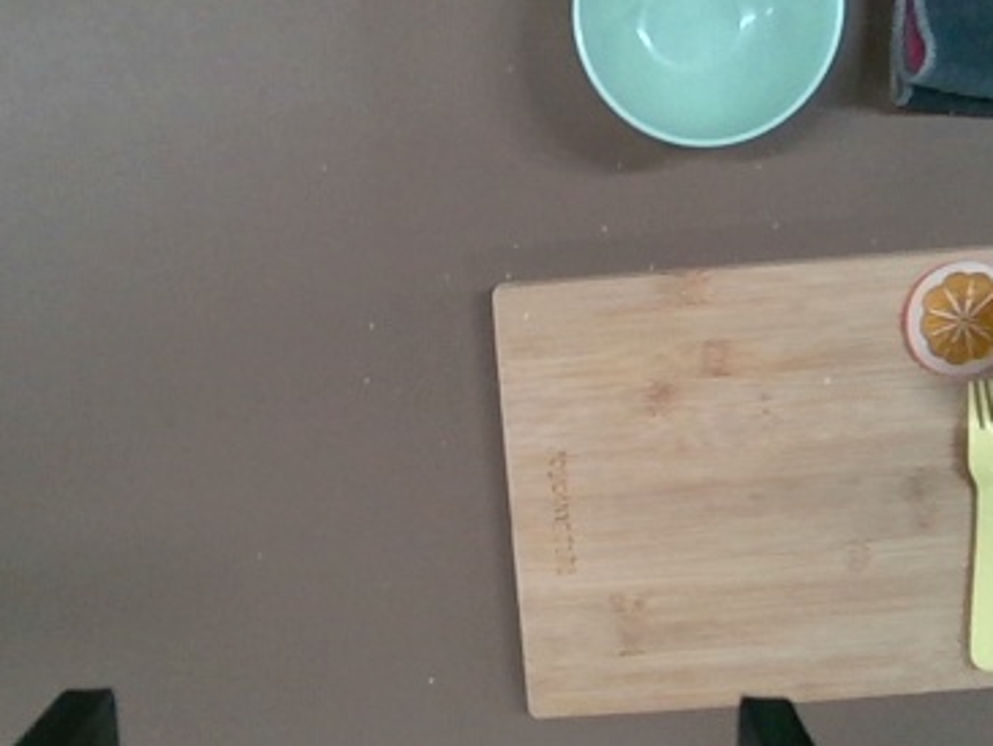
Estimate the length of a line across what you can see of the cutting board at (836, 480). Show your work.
True size: about 23.8 cm
Endpoints: (820, 262), (853, 694)
Apparent size = sqrt((853 - 820)^2 + (694 - 262)^2) = 433 px
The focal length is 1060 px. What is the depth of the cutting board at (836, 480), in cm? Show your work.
Distance from the camera = focal length * true size / apparent size = 1060 * 23.8 / 433 = 58.3 cm
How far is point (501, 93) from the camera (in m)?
0.529
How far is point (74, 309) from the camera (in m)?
0.554
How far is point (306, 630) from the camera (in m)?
0.584
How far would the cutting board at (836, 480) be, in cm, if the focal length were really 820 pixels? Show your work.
Distance from the camera = focal length * true size / apparent size = 820 * 23.8 / 433 = 45.1 cm
